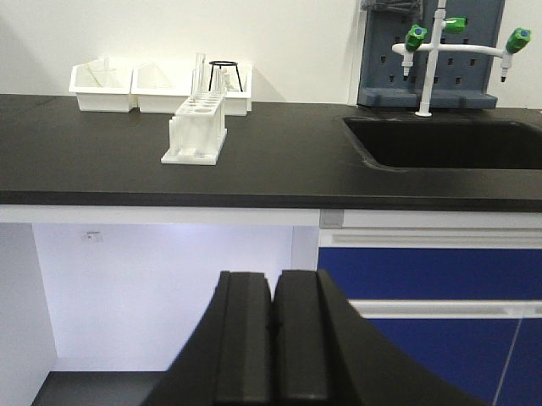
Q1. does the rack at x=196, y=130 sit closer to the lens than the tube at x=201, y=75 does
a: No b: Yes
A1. b

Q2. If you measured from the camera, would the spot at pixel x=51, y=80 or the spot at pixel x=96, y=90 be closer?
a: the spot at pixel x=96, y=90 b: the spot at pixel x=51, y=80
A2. a

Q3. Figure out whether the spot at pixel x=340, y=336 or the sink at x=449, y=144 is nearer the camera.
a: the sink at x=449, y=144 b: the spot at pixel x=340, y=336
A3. b

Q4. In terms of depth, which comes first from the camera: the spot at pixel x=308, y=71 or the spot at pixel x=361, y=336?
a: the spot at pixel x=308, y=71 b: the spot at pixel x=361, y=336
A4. b

